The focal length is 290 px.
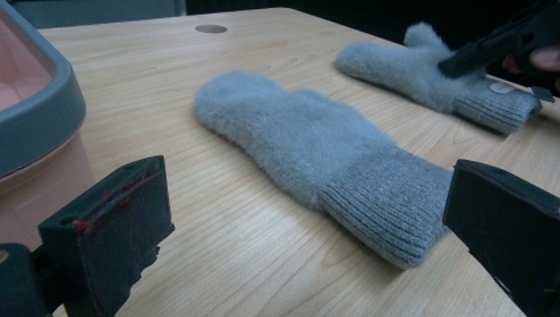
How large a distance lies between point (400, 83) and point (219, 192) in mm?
248

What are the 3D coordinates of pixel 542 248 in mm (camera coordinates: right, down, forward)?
(57, 20, 62)

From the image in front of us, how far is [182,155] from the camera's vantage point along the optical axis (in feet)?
0.685

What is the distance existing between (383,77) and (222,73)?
18.7 centimetres

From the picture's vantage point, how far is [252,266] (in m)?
0.146

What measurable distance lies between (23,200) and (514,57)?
38.1 centimetres

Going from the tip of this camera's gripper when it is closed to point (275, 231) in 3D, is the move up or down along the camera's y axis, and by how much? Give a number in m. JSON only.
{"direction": "down", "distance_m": 0.034}

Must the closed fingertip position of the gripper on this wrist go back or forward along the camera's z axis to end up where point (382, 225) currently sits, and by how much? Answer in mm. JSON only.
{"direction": "forward", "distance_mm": 28}

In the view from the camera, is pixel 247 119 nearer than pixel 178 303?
No

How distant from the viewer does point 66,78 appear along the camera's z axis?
9.2 centimetres

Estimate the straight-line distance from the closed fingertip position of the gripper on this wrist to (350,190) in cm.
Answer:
5.6

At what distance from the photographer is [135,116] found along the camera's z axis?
0.241 metres

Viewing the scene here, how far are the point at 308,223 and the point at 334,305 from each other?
0.049 metres

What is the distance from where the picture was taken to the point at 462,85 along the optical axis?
0.969 ft

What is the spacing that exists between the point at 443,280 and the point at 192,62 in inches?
12.91

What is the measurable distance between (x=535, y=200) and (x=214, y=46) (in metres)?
0.400

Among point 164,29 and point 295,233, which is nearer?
point 295,233

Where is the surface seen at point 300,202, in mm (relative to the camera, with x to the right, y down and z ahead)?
(13, 28, 182)

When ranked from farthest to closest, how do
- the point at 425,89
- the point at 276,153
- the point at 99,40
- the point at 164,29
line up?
1. the point at 164,29
2. the point at 99,40
3. the point at 425,89
4. the point at 276,153

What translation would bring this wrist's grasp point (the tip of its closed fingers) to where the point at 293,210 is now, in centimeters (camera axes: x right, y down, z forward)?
(-0.1, 2.5, 6.5)

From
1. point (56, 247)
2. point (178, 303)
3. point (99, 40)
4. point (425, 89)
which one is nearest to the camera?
point (56, 247)

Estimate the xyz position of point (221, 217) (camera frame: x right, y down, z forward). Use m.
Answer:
(-0.035, 0.034, 0.168)

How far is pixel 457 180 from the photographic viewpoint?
84 mm

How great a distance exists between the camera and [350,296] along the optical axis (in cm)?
13.8

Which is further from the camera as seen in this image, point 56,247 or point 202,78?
point 202,78

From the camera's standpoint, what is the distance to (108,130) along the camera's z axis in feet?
0.732

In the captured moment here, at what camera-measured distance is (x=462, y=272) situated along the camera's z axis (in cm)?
15.4
